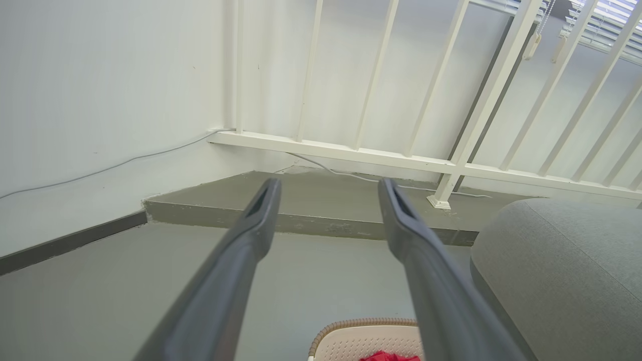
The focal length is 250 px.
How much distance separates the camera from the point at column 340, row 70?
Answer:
924 millimetres
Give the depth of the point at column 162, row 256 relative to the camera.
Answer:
624 millimetres
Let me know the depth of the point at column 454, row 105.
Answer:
1021 millimetres
